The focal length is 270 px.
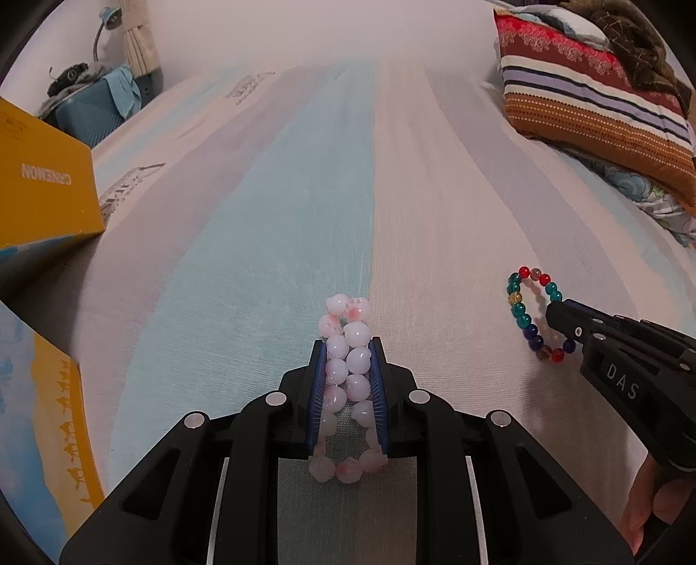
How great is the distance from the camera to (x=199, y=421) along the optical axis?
2.37 inches

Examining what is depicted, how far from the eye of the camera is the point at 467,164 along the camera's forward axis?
1.025 feet

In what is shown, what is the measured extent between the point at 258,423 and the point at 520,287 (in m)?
0.20

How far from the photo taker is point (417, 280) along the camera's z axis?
0.18 metres

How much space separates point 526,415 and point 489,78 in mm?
1100

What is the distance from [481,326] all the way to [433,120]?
442 millimetres

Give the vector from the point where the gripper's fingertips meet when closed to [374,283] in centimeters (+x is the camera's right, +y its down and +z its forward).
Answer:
(1.9, -3.6, 4.4)

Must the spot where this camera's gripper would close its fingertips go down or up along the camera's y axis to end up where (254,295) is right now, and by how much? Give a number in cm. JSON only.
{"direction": "up", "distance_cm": 2.8}

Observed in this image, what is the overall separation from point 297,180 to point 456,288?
0.626 feet

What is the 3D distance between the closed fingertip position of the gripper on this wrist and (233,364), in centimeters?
6.3

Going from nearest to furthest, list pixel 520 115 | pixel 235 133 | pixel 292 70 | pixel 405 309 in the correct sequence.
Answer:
pixel 405 309, pixel 235 133, pixel 520 115, pixel 292 70

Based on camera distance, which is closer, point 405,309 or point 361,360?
point 361,360

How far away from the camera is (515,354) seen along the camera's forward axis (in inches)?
5.51

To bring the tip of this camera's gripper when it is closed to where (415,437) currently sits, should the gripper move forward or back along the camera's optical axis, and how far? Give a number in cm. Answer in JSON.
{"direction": "back", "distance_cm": 6.8}

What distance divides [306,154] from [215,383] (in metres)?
0.28

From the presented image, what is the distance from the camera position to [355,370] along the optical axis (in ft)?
0.37

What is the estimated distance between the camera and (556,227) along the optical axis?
23.3cm

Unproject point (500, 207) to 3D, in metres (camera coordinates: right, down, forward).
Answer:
(0.166, -0.084, 0.245)

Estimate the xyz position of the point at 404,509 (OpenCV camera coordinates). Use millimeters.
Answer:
(27, 104, 90)

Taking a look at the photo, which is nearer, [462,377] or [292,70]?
[462,377]

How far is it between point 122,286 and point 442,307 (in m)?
0.25

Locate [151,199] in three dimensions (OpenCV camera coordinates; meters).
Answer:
(-0.241, -0.106, 0.254)

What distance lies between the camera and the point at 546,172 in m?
0.34

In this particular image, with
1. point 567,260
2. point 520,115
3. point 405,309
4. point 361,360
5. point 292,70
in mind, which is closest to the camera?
point 361,360

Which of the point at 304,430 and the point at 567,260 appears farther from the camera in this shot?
the point at 567,260

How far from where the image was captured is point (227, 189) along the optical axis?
254 millimetres

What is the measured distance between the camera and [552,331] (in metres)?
0.15
